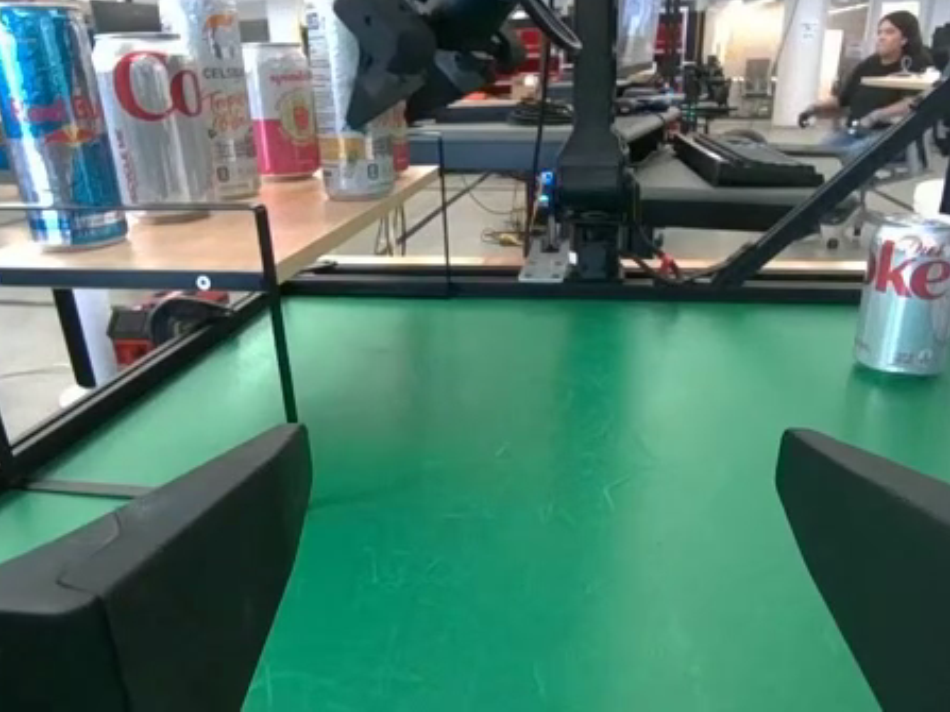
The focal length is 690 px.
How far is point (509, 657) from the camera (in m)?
0.30
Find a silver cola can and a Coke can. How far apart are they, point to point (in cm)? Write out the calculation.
Silver cola can: at (919, 245), depth: about 51.4 cm
Coke can: at (145, 75), depth: about 44.0 cm
Difference across the image: about 55.5 cm
Depth difference = 51.4 - 44.0 = 7.4 cm
Total distance = sqrt(difference across the image^2 + depth difference^2) = sqrt(55.5^2 + 7.4^2) = 56.0 cm
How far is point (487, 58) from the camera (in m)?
0.52
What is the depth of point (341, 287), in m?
0.79
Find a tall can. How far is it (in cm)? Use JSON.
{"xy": [32, 35], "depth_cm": 36.5}
